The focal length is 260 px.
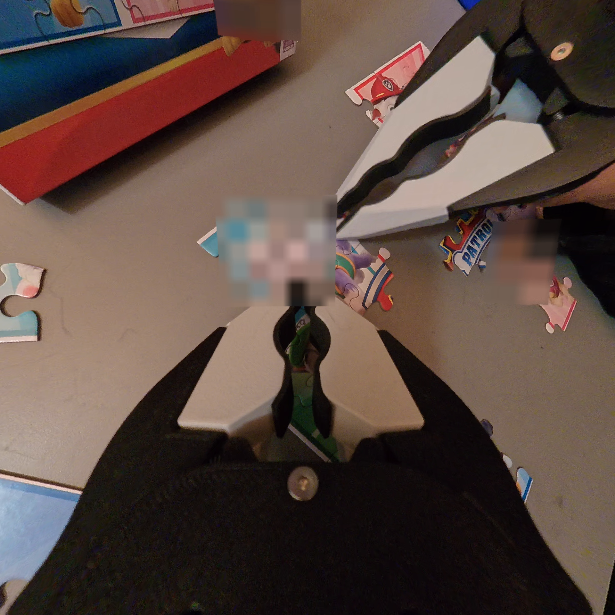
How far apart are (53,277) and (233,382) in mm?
111

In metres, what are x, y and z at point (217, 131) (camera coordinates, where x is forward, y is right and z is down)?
(0.159, -0.055, -0.108)

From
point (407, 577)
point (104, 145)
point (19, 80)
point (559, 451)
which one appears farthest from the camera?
point (559, 451)

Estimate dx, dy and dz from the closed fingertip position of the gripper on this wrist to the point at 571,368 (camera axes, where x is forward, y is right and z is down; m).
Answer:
(0.061, 0.218, 0.065)

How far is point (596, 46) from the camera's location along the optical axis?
94 mm

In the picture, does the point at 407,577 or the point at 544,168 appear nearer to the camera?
the point at 407,577

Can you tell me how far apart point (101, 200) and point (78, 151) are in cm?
2.4

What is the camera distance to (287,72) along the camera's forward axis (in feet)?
0.61

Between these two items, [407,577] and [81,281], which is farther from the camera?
[81,281]

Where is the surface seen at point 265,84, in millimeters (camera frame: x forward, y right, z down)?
(177, -29, -153)

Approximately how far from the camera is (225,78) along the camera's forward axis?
0.14 metres

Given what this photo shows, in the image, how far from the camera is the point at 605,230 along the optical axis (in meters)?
0.20

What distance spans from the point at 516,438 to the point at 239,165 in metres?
0.26

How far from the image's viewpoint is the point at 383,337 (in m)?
0.09

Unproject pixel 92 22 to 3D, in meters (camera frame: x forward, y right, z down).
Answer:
(0.093, -0.078, -0.103)

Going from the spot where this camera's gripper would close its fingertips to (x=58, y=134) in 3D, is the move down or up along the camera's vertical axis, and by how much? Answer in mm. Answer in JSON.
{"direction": "up", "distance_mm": 55}

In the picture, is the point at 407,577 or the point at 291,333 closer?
the point at 407,577

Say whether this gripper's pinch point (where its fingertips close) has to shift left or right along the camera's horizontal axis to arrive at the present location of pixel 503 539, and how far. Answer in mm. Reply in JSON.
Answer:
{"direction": "right", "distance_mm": 33}

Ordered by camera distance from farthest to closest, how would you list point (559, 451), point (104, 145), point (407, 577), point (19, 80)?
point (559, 451) > point (104, 145) > point (19, 80) > point (407, 577)

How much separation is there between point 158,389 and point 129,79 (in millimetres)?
131

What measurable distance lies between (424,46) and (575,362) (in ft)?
1.02

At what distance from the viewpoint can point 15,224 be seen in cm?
11.9

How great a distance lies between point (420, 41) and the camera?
0.24m

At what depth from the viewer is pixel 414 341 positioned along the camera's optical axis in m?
0.17

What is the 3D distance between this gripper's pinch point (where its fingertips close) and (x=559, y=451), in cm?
22.6

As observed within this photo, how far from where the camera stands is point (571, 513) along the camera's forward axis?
18.3cm

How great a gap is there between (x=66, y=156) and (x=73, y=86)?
0.03 meters
